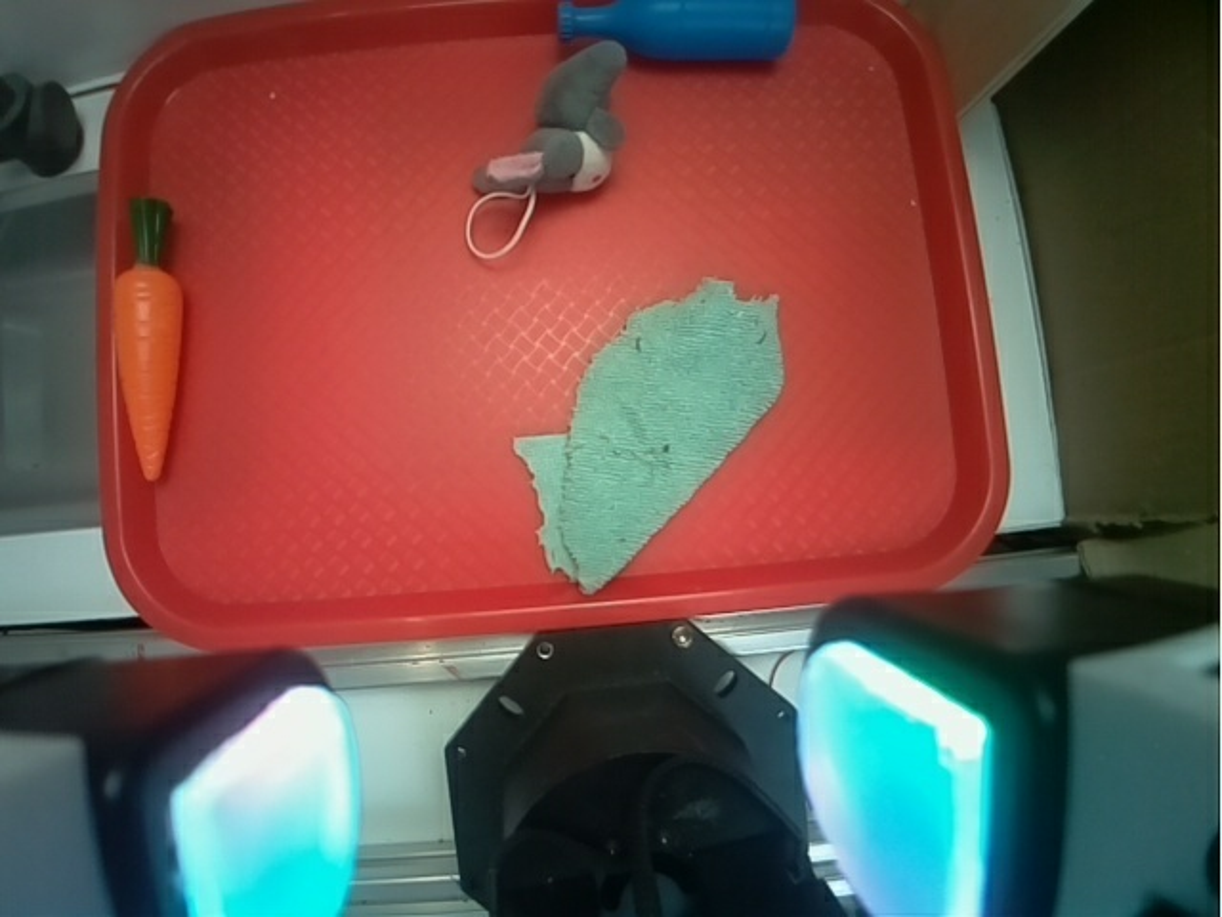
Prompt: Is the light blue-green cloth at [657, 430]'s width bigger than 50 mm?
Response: yes

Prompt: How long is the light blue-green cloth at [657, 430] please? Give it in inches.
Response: 5.8 in

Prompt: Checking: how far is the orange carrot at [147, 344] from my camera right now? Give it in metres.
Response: 0.276 m

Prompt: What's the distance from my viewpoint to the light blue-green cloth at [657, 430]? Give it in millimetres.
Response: 282 mm

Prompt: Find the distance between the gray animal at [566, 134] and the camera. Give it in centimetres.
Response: 26.4 cm

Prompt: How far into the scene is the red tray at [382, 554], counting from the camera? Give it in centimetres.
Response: 28.6 cm

